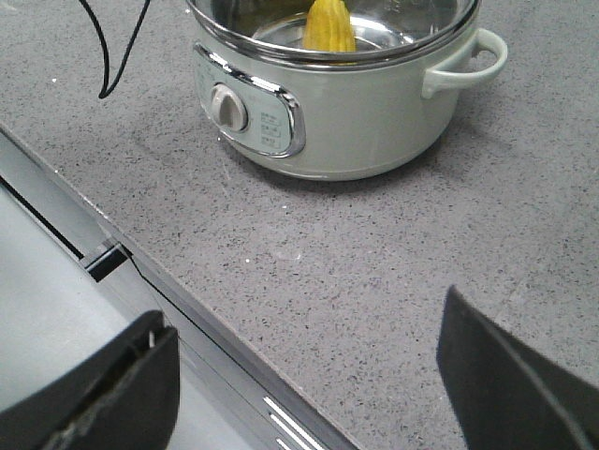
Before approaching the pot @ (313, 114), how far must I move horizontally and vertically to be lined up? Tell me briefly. Adjust 0.7 cm to the right and 1.9 cm up.
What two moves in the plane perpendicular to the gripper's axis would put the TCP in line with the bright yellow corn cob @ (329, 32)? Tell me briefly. Shift 2.4 cm to the right and 7.8 cm up.
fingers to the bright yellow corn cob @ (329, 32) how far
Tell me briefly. It measures 35.4 cm.
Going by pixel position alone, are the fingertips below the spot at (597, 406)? No.
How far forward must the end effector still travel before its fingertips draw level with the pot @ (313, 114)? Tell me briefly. About 25.1 cm, forward only.
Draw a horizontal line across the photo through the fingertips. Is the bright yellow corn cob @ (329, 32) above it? Yes.
